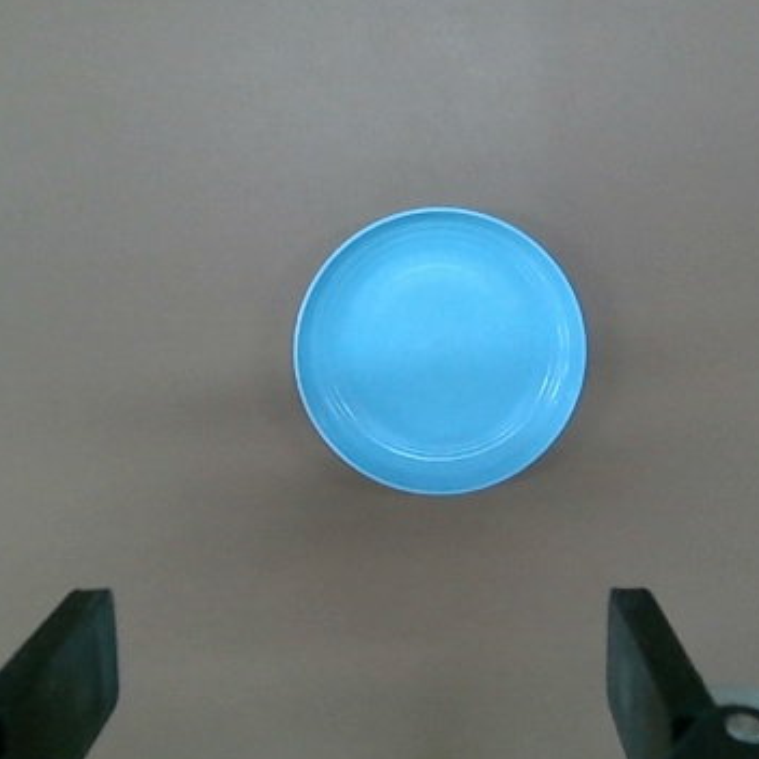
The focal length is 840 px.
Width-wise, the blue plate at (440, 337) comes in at 0.20 m.
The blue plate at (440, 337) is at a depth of 0.58 m.
